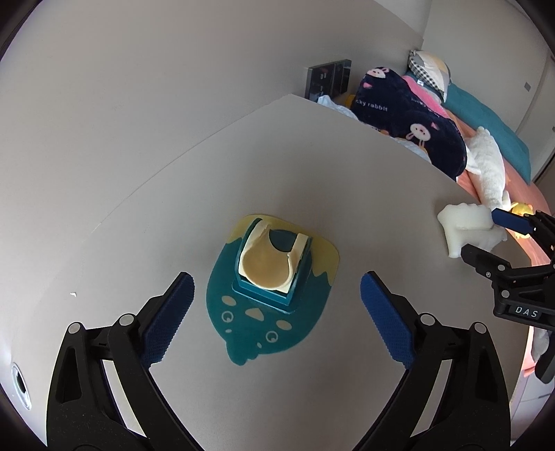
teal-and-yellow mat pixel: (271, 333)
the spot at (294, 365) depth value: 11.0 cm.
